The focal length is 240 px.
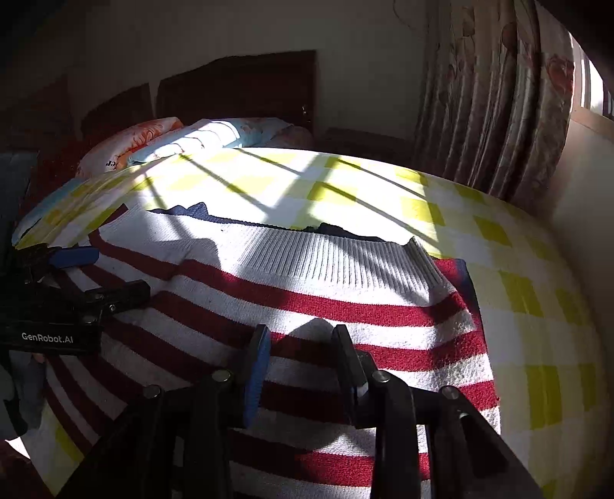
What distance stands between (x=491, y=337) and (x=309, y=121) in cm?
159.9

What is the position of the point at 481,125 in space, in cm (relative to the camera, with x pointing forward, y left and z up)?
(43.9, -51.8, 40.6)

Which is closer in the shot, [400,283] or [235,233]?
[400,283]

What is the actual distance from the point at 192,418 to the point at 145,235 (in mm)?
200

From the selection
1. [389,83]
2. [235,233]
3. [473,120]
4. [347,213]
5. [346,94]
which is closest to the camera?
[235,233]

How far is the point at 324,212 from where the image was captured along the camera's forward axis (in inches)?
9.62

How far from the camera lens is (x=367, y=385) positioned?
0.242 ft

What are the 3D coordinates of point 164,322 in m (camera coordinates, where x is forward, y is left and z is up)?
(0.121, 0.082, -0.033)

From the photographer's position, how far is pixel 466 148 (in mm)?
538

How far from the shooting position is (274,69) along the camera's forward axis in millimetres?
1154

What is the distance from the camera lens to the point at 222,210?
0.819 feet

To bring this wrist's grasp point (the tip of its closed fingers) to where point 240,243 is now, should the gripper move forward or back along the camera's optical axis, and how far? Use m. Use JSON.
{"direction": "forward", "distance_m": 0.049}

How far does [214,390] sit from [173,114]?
87.13 inches

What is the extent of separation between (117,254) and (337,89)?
1607 millimetres

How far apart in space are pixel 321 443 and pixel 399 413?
5.0 centimetres

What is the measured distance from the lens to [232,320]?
0.423 feet

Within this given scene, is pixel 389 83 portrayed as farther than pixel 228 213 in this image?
Yes

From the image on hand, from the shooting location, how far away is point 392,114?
121.2 centimetres

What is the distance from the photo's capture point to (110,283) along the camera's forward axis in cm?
15.2

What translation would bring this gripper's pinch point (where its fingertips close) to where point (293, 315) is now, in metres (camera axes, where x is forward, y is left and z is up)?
(0.006, 0.006, 0.008)

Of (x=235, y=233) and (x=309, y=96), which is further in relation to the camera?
(x=309, y=96)

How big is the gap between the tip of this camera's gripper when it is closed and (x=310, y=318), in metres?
0.009

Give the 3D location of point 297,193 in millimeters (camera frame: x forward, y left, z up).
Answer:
(276, 6, 88)

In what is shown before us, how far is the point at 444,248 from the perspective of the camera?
0.677 feet

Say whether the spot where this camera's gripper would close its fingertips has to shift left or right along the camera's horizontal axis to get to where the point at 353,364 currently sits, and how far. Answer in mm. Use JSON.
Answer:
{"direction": "right", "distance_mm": 19}

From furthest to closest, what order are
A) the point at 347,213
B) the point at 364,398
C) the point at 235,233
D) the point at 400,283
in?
the point at 347,213 > the point at 235,233 > the point at 400,283 > the point at 364,398

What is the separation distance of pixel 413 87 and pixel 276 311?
1.601m
